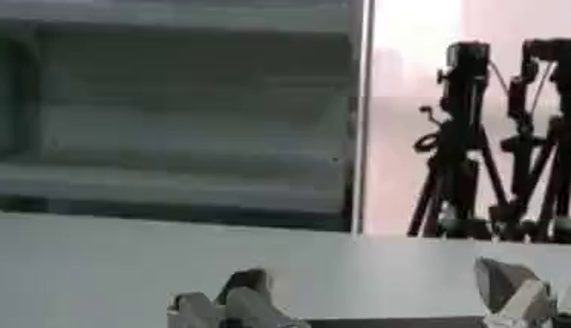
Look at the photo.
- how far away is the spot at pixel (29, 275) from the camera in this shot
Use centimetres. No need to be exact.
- 48 cm, roughly.
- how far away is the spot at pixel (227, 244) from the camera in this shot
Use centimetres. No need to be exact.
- 56 cm, roughly.
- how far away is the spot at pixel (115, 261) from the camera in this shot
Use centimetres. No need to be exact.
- 51 cm, roughly.
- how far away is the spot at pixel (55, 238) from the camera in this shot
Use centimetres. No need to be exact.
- 58 cm, roughly.
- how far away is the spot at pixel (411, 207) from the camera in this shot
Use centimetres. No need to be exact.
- 148 cm, roughly.
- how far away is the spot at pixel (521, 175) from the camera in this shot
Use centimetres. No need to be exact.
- 109 cm, roughly.
